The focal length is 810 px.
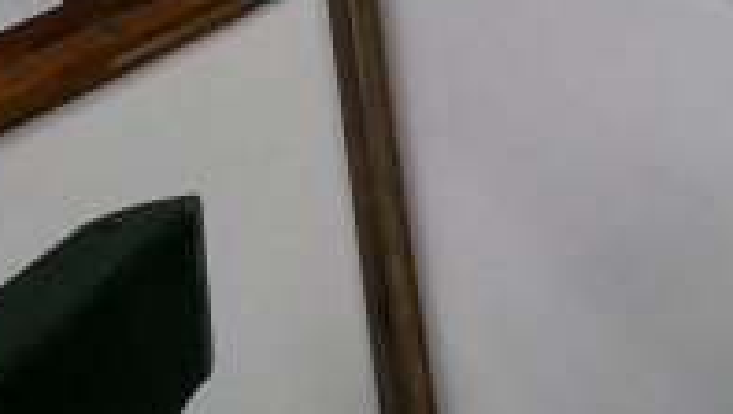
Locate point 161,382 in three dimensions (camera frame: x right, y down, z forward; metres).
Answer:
(-0.020, 0.017, 0.083)

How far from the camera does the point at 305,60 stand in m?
0.221

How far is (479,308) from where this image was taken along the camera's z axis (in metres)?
0.162

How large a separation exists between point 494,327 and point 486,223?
26 millimetres

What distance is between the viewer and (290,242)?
184mm

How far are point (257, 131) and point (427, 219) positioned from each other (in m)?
0.055

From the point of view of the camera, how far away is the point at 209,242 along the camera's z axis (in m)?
0.189

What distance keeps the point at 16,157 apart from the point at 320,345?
4.16 inches

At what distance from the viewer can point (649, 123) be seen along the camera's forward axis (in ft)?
0.594

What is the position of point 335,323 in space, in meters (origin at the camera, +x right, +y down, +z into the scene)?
(-0.006, 0.024, 0.168)

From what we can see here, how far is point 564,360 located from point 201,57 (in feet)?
0.448

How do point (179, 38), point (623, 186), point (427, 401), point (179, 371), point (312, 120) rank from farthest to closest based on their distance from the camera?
point (179, 38) > point (312, 120) > point (623, 186) > point (427, 401) > point (179, 371)

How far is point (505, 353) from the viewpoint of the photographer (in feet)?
0.507

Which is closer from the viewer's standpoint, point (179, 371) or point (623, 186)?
point (179, 371)

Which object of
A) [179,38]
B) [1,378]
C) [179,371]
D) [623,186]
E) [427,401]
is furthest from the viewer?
[179,38]

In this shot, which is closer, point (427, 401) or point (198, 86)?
point (427, 401)

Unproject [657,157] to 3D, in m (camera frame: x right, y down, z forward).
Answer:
(0.066, -0.011, 0.175)

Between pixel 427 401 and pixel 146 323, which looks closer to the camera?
pixel 146 323

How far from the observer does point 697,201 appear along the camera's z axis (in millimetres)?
165

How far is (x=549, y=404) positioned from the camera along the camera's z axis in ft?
0.479

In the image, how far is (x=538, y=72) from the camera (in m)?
0.199

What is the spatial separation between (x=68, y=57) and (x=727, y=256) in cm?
17.4

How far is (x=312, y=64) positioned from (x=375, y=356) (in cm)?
9.2
